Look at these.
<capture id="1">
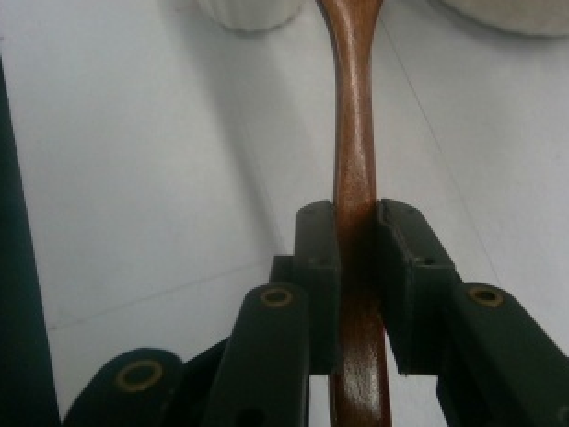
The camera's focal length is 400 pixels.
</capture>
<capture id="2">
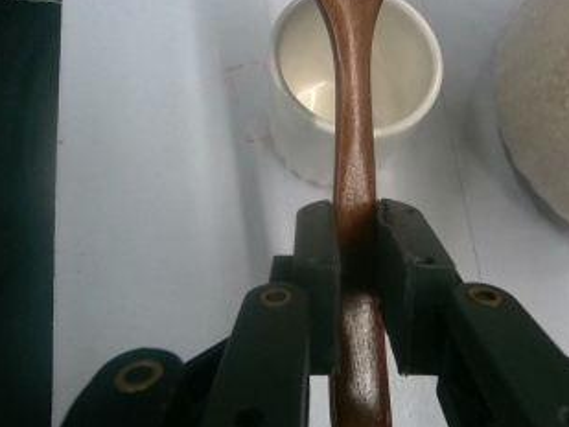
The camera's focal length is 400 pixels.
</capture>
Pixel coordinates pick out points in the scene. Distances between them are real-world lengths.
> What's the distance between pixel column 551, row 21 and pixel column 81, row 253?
8.8 inches
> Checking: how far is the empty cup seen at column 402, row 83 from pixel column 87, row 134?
Roughly 6.0 inches.
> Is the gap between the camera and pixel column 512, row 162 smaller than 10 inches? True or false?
True.
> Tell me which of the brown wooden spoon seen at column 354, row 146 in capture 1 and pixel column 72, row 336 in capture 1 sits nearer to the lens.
The nearer one is the brown wooden spoon seen at column 354, row 146 in capture 1.
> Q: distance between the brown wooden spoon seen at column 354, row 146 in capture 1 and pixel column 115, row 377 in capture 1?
Around 2.7 inches.
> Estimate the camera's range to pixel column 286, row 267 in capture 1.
Maybe 3.3 inches.
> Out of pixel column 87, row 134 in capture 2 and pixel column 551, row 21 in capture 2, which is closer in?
Looks like pixel column 551, row 21 in capture 2.
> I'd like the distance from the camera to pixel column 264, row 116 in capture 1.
Close to 8.2 inches.
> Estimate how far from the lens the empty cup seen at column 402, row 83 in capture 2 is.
Depth: 6.2 inches.
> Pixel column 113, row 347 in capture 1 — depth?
Roughly 7.1 inches.
